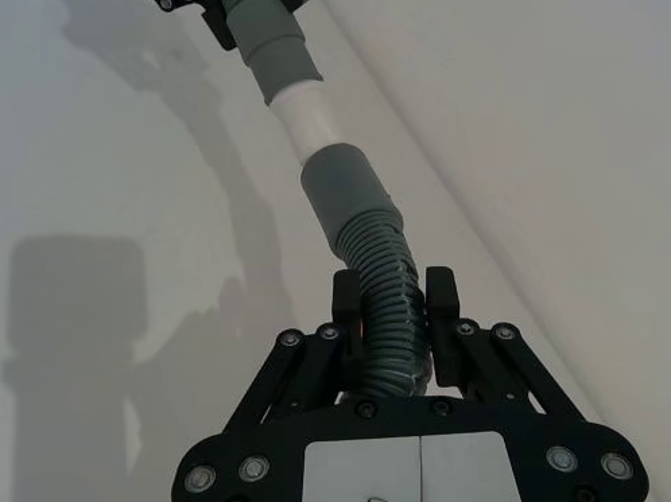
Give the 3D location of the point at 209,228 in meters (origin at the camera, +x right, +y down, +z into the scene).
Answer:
(-0.073, -0.014, 0.317)

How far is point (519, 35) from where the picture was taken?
42.3 cm

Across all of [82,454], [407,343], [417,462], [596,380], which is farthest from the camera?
[596,380]

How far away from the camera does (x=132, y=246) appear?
287 millimetres

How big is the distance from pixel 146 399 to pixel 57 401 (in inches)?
1.44

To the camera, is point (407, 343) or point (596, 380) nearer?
point (407, 343)

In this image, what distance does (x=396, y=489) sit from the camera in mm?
101

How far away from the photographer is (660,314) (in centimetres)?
40.2

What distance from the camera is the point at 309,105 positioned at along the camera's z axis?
19.4 cm

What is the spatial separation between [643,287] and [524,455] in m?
0.366

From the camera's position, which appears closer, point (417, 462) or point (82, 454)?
point (417, 462)

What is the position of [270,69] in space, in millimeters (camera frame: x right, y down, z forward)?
(-25, -70, 201)

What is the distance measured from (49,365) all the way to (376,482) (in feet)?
0.629

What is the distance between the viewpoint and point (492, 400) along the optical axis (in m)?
0.133

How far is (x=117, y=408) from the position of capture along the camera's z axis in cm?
24.7

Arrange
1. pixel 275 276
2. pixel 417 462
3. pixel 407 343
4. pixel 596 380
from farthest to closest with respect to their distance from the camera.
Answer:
pixel 596 380 → pixel 275 276 → pixel 407 343 → pixel 417 462

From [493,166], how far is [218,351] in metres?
0.304

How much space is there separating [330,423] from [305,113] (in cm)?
11.7

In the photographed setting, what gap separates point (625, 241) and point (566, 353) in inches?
4.43

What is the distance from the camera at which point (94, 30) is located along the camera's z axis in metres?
0.332

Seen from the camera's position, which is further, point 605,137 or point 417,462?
point 605,137

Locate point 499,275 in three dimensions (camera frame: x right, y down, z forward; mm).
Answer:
(147, 22, 467)

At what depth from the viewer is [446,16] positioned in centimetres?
46.2
